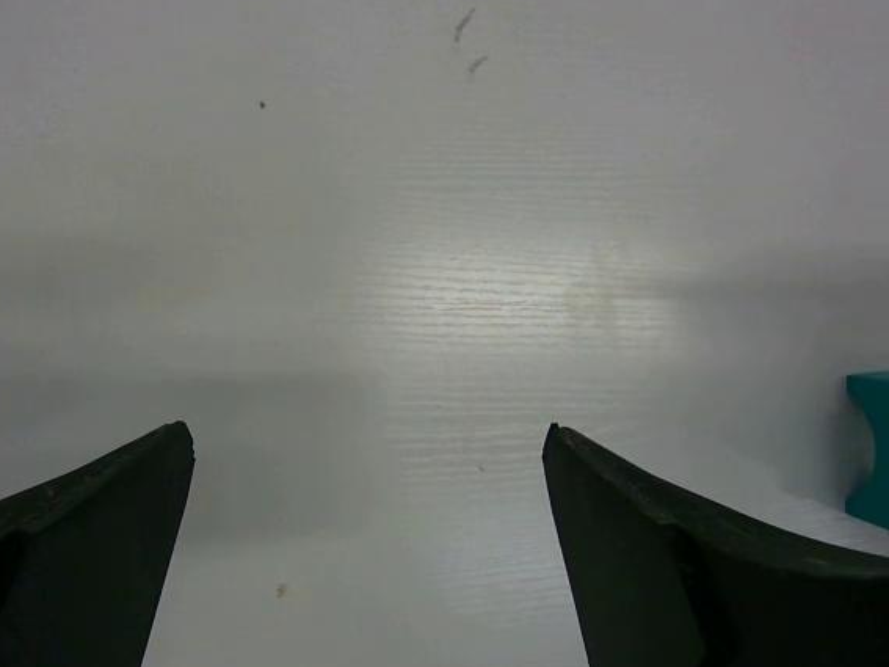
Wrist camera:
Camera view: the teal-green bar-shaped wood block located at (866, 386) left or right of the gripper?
Right, as far as I can tell.
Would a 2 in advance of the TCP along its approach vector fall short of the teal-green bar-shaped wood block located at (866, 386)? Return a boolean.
True
